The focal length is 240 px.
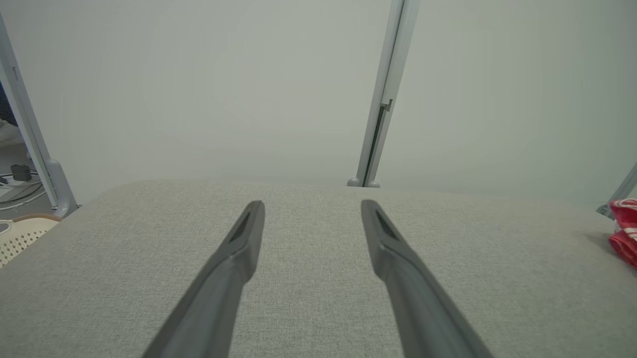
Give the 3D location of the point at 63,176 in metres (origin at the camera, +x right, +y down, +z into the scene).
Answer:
(-0.846, -0.042, 0.758)

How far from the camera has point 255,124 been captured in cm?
72.9

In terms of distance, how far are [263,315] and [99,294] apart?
6.42 inches

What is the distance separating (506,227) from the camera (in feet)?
1.334

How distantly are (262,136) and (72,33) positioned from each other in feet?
1.795

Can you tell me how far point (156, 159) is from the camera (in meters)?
0.759

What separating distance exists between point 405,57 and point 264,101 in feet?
1.345

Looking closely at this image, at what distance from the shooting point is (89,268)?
0.827ft

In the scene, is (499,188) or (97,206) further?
(499,188)

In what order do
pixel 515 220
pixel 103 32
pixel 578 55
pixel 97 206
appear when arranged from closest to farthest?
pixel 97 206 → pixel 515 220 → pixel 103 32 → pixel 578 55

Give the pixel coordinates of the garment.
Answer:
(624,228)

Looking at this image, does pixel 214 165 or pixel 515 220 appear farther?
pixel 214 165

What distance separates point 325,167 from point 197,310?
2.498 ft

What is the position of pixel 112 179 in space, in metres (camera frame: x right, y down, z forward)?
(-0.686, -0.030, 0.778)

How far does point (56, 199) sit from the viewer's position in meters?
0.767

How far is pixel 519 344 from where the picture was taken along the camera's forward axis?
226 mm

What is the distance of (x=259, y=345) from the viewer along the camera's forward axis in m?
0.202

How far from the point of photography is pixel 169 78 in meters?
0.652
